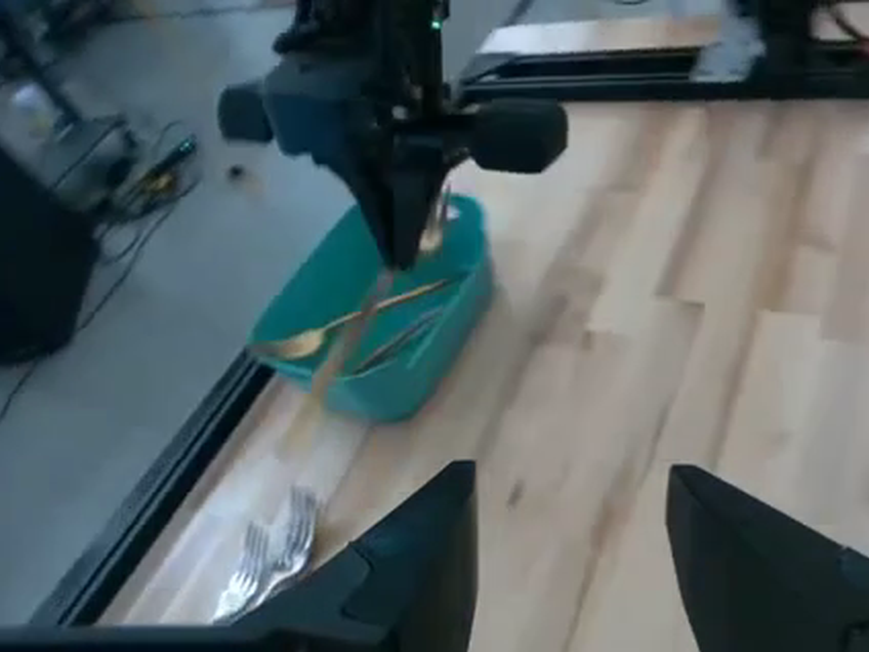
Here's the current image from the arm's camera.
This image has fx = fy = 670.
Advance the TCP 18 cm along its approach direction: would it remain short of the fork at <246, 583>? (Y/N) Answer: Y
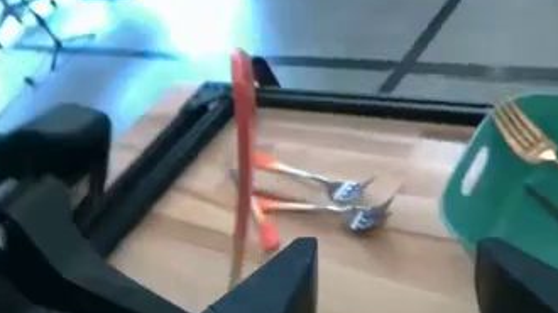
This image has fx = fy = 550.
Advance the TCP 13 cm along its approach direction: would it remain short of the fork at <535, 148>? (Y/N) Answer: Y
